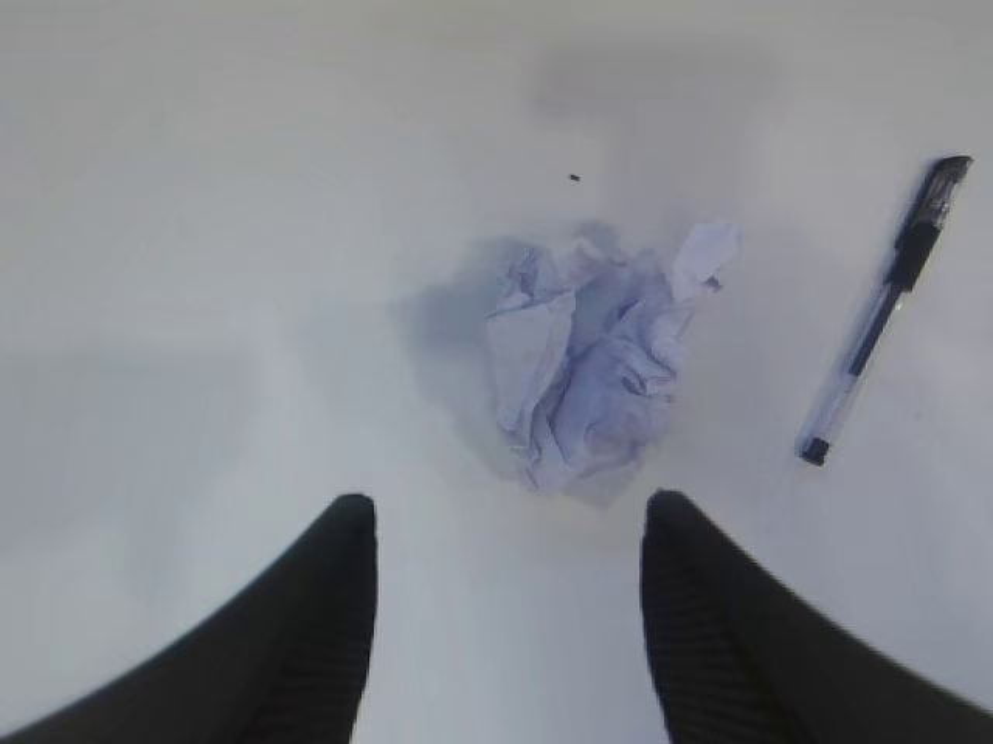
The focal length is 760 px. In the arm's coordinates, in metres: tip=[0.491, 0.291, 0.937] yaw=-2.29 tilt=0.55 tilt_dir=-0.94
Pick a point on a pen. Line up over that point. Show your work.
Pen: at (925, 220)
Where the gripper would land: (445, 504)
Gap right in the picture ≈ 0.197 m
Gap up in the picture ≈ 0.117 m
Picture right, in the arm's axes = (cos(yaw), sin(yaw)) = (cos(-2.29), sin(-2.29)) = (-0.659, -0.752)
Picture up, in the arm's axes = (-sin(yaw), cos(yaw)) = (0.752, -0.659)
Move = gap right · picture right + gap up · picture up = 0.197 · (-0.659, -0.752) + 0.117 · (0.752, -0.659) = (-0.042, -0.225) m
Target = tip + move = (0.491, 0.291) + (-0.042, -0.225) = (0.449, 0.066) m
Distance to move = √((-0.042)² + (-0.225)²) = 0.229 m
Lined up before moving (within 0.02 m)? 0.229 ≥ 0.02, so no
